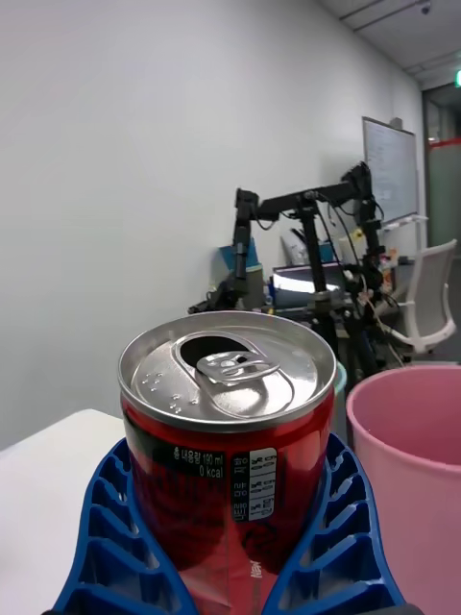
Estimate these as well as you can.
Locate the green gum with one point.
Not visible.
Can you see whether point 176,156 or the pink bin at pixel 412,472 is farther from the camera?
point 176,156
